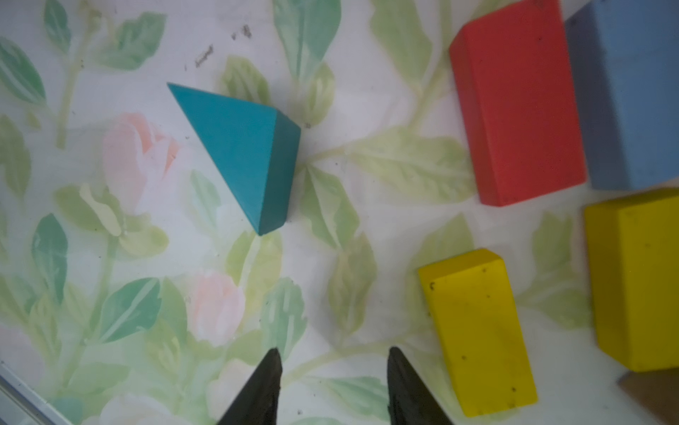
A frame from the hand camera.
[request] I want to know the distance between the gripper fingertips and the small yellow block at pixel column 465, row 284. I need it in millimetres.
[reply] 59 mm
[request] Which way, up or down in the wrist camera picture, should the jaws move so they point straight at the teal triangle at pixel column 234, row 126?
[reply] Up
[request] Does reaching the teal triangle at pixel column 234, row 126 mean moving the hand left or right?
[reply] Left
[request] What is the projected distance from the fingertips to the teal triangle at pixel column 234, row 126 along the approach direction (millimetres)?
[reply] 24 mm
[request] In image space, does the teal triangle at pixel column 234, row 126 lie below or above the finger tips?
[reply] Above
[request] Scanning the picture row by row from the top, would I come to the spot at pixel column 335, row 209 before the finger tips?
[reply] Yes
